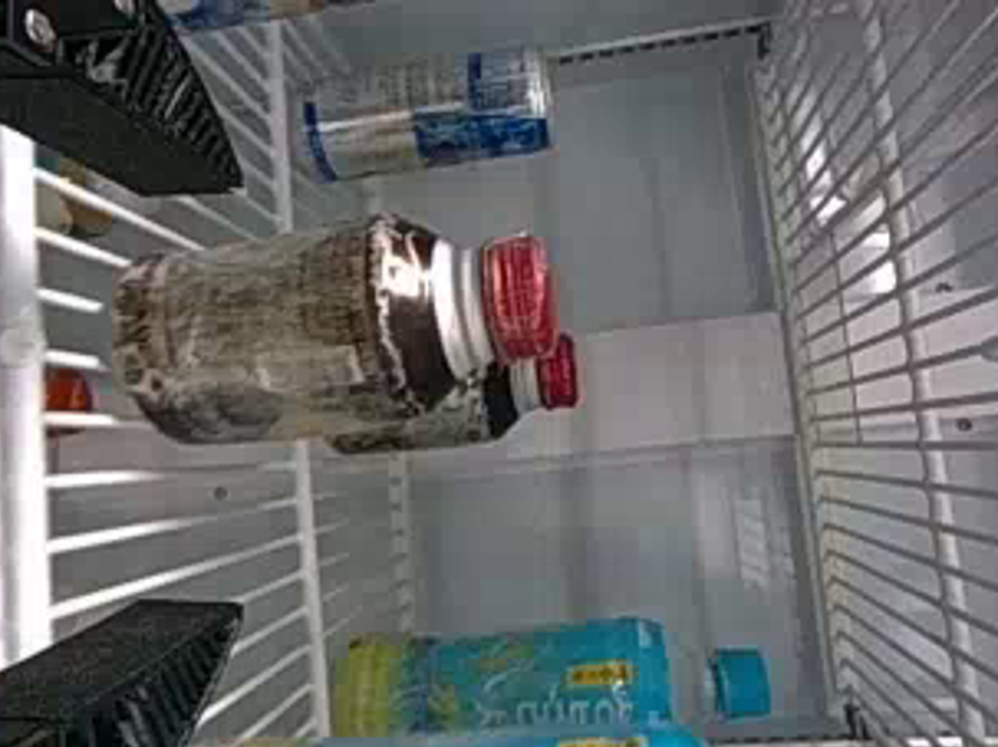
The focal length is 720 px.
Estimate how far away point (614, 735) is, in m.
0.197
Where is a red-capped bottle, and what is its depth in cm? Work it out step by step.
Pixel: (301, 337)
Edges: (115, 367), (551, 293)
Apparent size = √((551 − 115)² + (367 − 293)²) = 442 px
True size ≈ 12.8 cm
Depth = focal length × true size ÷ apparent size = 720 × 12.8 ÷ 442 = 20.9 cm
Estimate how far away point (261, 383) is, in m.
0.202
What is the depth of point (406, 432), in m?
0.351
